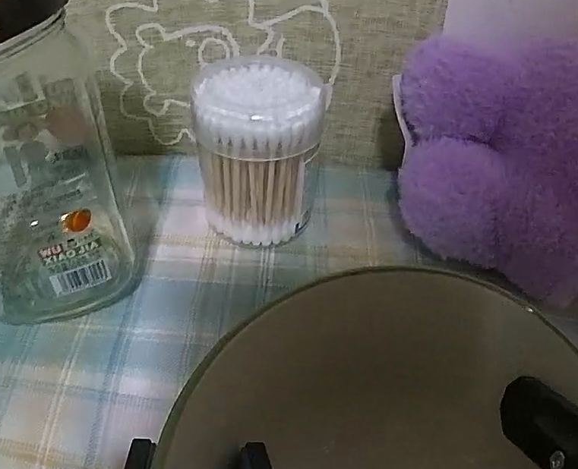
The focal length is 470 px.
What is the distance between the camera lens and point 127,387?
0.553 ft

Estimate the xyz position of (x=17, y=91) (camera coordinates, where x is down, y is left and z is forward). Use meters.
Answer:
(-0.047, 0.078, 0.119)

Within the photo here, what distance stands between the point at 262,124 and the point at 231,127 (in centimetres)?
1.2

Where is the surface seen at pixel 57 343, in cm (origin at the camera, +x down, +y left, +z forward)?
(4.5, 10.0, 18.0)

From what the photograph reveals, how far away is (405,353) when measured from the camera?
13.3 centimetres

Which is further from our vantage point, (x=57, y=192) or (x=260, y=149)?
(x=260, y=149)

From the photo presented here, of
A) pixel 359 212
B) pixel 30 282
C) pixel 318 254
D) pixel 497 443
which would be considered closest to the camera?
pixel 497 443

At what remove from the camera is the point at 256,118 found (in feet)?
0.593

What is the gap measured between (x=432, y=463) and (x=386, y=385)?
3.3 centimetres

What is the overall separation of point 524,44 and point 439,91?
0.197ft

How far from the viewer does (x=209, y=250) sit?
223 mm

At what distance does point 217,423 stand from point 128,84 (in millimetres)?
214

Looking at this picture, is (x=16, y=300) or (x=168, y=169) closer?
(x=16, y=300)

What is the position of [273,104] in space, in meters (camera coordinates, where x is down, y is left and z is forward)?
(-0.054, 0.005, 0.187)

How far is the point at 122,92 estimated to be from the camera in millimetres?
256

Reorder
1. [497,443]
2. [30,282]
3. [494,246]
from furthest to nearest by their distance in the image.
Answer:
1. [494,246]
2. [30,282]
3. [497,443]

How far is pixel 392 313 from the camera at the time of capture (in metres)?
0.130

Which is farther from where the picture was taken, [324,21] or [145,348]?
[324,21]

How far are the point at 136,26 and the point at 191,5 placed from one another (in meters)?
0.032

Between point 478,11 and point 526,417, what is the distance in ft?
0.662

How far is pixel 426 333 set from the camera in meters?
0.131

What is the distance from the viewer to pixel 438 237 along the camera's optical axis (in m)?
0.212

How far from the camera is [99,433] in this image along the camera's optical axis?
0.154 m
